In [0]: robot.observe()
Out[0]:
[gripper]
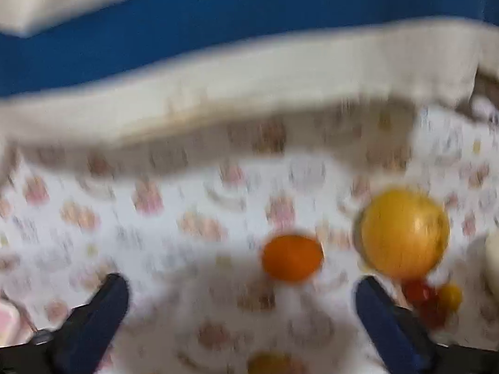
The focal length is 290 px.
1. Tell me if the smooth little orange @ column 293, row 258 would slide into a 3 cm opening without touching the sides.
Nope.
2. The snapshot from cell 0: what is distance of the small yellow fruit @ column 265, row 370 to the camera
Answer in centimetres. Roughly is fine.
14 cm.
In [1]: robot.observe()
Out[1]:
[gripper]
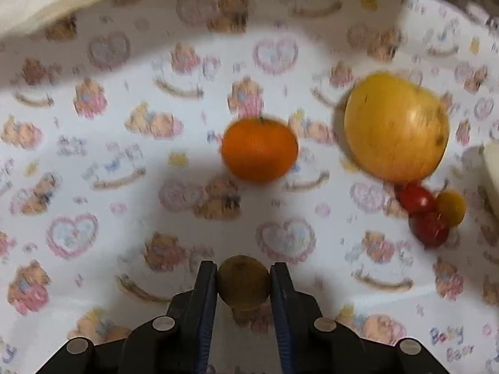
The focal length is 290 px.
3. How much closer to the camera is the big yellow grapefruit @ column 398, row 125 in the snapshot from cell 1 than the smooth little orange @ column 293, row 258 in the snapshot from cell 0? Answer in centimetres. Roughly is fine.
5 cm.
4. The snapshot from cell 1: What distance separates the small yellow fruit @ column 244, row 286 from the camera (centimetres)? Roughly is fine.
11 cm.
